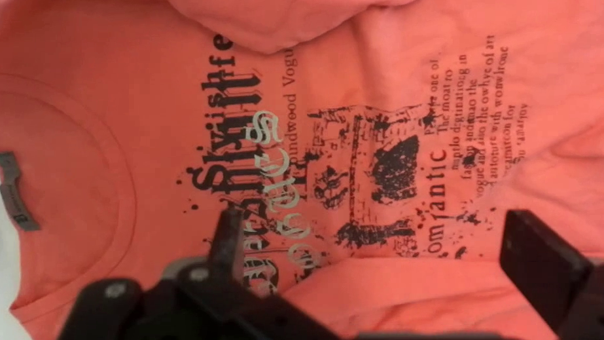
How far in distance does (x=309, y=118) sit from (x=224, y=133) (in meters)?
0.061

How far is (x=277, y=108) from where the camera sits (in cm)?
33.2

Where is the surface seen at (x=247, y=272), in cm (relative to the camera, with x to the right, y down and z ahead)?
(-4.4, 8.2, 38.2)

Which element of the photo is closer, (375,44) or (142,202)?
(375,44)

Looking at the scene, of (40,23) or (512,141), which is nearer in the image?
(40,23)

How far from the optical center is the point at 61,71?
0.318 metres

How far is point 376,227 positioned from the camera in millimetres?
365

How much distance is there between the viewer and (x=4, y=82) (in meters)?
0.318

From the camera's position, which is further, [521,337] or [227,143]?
[521,337]

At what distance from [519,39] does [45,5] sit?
12.06 inches

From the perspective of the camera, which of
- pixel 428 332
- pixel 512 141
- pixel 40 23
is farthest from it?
pixel 428 332

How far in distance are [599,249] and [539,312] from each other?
28.2 centimetres

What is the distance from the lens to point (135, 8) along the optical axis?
0.303 m

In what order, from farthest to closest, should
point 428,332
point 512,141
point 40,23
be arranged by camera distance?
point 428,332, point 512,141, point 40,23

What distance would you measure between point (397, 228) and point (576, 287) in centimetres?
24.2

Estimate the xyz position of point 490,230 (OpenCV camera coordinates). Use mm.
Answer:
(141, 45, 369)

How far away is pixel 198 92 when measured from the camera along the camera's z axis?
0.326 m

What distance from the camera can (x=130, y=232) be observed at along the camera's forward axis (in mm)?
364

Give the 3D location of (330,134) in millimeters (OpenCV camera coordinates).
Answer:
(20, -25, 338)

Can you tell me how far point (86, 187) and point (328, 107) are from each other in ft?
0.619

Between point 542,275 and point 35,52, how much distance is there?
0.320m

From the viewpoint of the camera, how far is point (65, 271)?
37.5 cm

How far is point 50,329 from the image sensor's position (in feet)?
1.276
